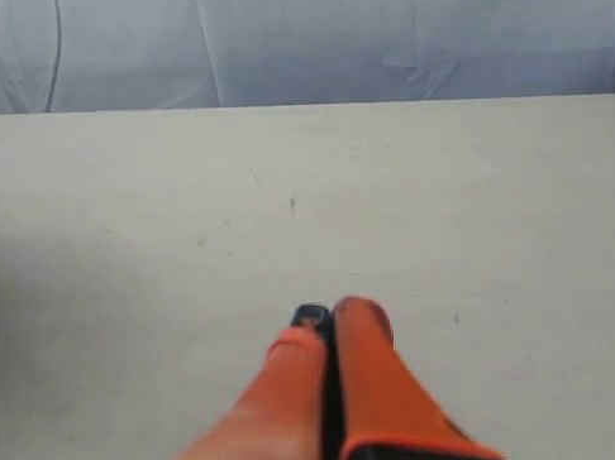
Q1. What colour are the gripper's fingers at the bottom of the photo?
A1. The gripper's fingers are orange-red.

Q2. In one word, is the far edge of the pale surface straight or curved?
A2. Straight

Q3. So how far away from us is the creased whitish cloth located at [339, 6] in this picture (centimetres)? Just the number.
A3. 70.4

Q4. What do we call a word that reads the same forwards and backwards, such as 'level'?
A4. A palindrome

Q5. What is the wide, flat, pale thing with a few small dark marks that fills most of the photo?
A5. It is a flat surface that looks like a tabletop.

